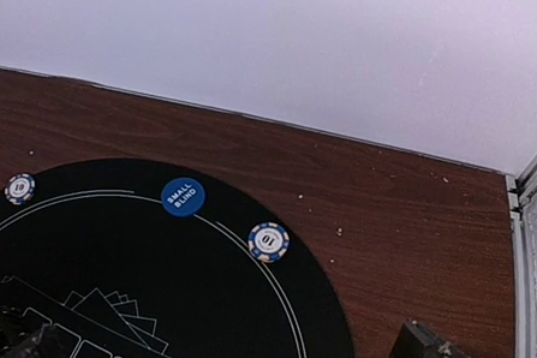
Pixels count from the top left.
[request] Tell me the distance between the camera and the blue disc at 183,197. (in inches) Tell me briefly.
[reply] 17.3 inches or so.
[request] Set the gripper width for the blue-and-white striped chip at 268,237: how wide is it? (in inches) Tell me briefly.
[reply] The blue-and-white striped chip at 268,237: about 1.5 inches.
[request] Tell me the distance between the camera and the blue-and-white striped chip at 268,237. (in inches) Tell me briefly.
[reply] Its depth is about 15.5 inches.
